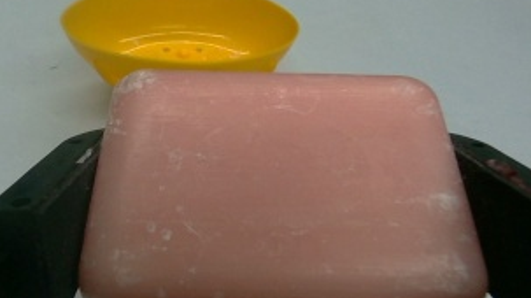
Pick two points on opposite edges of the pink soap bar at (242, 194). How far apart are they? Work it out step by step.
Physical span ~ 7.3 cm
Edges: (94, 192), (464, 198)
Span in the image = sqrt((464 - 94)**2 + (198 - 192)**2) = 370 px
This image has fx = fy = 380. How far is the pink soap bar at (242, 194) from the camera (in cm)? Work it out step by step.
Depth = focal length * physical span / span in the image = 380 * 7.3 / 370 = 7.5 cm
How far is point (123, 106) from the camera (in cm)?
8.3
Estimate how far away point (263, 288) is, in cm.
6.7
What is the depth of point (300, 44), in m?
0.300
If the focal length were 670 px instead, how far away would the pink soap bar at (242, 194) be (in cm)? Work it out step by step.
Depth = focal length * physical span / span in the image = 670 * 7.3 / 370 = 13.2 cm
